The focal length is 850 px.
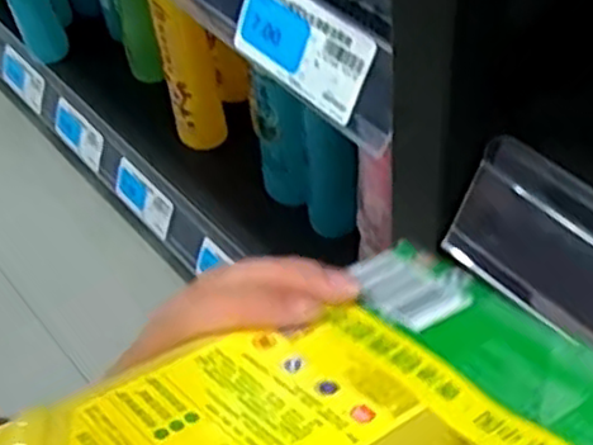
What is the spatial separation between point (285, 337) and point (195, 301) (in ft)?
0.101

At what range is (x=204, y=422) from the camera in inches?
8.79

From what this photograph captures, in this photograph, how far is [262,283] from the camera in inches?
10.40

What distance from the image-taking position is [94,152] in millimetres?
790

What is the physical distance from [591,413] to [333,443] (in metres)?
0.074

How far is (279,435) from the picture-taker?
22.0cm

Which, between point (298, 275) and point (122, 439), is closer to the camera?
point (122, 439)

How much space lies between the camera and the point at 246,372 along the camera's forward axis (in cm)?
24.3

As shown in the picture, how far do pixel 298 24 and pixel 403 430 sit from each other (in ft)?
0.686

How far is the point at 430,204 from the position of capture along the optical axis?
33.9 cm

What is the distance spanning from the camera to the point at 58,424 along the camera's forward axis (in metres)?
0.219

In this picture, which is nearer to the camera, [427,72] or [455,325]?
[455,325]

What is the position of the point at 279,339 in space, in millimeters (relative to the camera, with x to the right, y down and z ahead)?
(-5, 36, 256)

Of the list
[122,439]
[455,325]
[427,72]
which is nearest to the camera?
[122,439]

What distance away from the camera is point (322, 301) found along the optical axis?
26.6 cm

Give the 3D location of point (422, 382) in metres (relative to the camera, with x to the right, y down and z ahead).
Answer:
(0.036, 0.046, 0.242)

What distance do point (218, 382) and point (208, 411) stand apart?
1.2 cm

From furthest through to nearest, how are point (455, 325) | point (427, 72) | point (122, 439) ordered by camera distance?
point (427, 72) > point (455, 325) > point (122, 439)

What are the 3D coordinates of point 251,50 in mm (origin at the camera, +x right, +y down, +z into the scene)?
(-21, -80, 400)

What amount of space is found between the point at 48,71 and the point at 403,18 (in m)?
0.601

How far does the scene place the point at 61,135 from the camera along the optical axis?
842mm

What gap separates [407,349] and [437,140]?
95 millimetres
